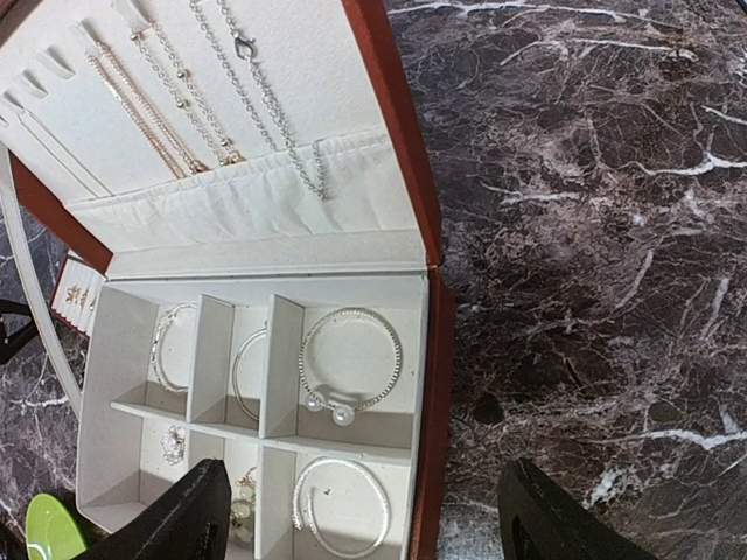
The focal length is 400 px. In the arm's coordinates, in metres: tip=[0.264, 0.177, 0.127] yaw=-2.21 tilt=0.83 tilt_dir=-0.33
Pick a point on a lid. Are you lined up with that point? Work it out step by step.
Lid: pixel (250, 216)
Going straight down, the gripper lands at: (410, 459)
Offset right in the image ~ -0.067 m
Offset up in the image ~ 0.106 m
Image right, in the arm's axes = (cos(yaw), sin(yaw)) = (cos(-2.21), sin(-2.21)) = (-0.597, -0.803)
Image up, in the arm's axes = (-sin(yaw), cos(yaw)) = (0.803, -0.597)
Move = offset right * image right + offset up * image up = -0.067 * (-0.597, -0.803) + 0.106 * (0.803, -0.597) = (0.125, -0.009) m
Goal = tip + move = (0.264, 0.177) + (0.125, -0.009) = (0.389, 0.168) m
Length of the move = sqrt(0.125**2 + (-0.009)**2) = 0.125 m
Lined up (within 0.02 m)? 0.125 >= 0.02, so no
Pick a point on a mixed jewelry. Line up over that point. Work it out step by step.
Mixed jewelry: pixel (343, 413)
Going straight down, the gripper lands at: (410, 459)
Offset right in the image ~ -0.045 m
Offset up in the image ~ 0.017 m
Image right, in the arm's axes = (cos(yaw), sin(yaw)) = (cos(-2.21), sin(-2.21)) = (-0.597, -0.803)
Image up, in the arm's axes = (-sin(yaw), cos(yaw)) = (0.803, -0.597)
Move = offset right * image right + offset up * image up = -0.045 * (-0.597, -0.803) + 0.017 * (0.803, -0.597) = (0.041, 0.026) m
Goal = tip + move = (0.264, 0.177) + (0.041, 0.026) = (0.305, 0.203) m
Length of the move = sqrt(0.041**2 + 0.026**2) = 0.049 m
Lined up already (within 0.02 m)? 0.049 >= 0.02, so no
